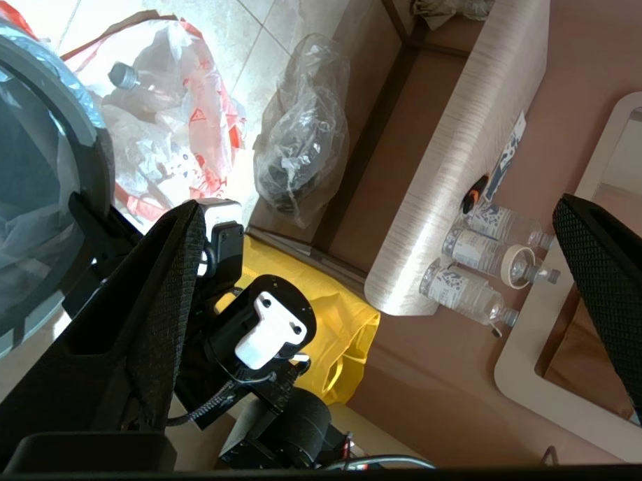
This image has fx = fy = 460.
The longest side of the trash bag @ [300, 158] is approximately 36 centimeters.
Along the camera's viewing axis, the yellow bag @ [337, 349] is 84 centimeters out.
From the lens, the trash bag @ [300, 158] is about 85 centimeters away.
